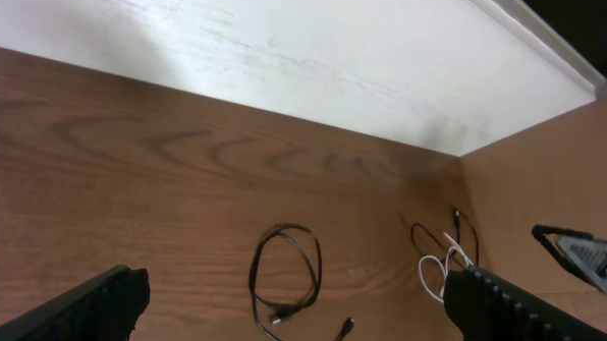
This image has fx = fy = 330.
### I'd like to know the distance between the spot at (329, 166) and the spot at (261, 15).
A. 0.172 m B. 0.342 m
B. 0.342 m

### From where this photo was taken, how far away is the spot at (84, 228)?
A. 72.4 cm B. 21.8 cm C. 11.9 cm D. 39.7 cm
D. 39.7 cm

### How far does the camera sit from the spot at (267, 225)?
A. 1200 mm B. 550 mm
B. 550 mm

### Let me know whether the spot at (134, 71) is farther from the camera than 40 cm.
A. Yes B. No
A. Yes

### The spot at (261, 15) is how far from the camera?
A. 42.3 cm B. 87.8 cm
A. 42.3 cm

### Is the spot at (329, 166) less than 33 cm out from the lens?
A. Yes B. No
B. No

